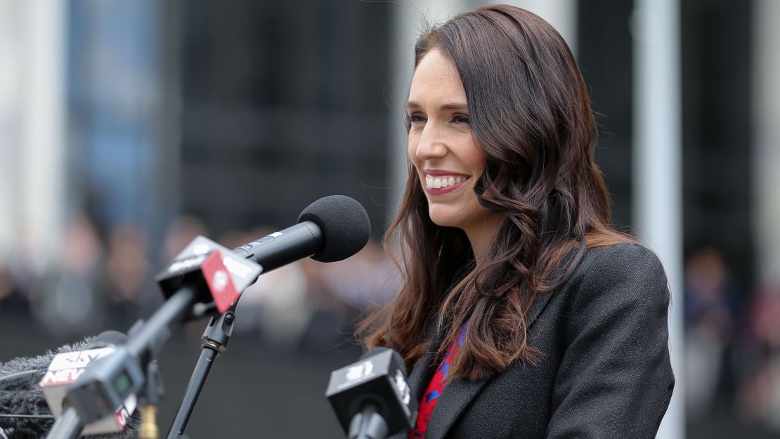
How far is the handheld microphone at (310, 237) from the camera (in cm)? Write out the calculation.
Edge pixels: (261, 273), (365, 209)
Real span across the view ≈ 28.3 cm
Span in the image = √((365 − 261)² + (273 − 209)²) = 122 px
Focal length ≈ 2080 px
Depth = focal length × real span ÷ span in the image = 2080 × 28.3 ÷ 122 = 482.5 cm
